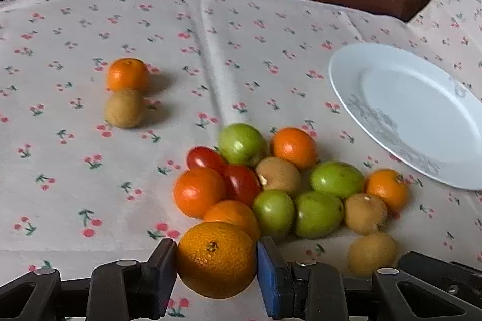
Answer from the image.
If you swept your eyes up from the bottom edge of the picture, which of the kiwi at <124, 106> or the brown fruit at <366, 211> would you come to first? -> the brown fruit
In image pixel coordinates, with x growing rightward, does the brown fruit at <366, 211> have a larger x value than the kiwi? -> yes
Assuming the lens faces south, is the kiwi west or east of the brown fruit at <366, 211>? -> east
